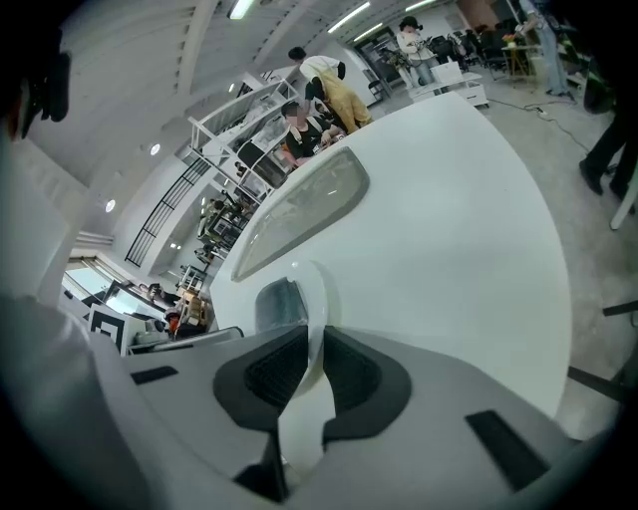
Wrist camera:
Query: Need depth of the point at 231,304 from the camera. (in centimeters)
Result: 28.4 cm.
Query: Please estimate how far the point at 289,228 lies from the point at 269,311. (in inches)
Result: ~6.5 in
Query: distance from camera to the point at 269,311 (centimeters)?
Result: It's roughly 14.0 cm from the lens.
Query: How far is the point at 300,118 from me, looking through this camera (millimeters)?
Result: That's 1205 mm.
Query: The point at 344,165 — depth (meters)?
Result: It's roughly 0.265 m from the lens.
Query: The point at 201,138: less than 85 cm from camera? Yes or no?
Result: no
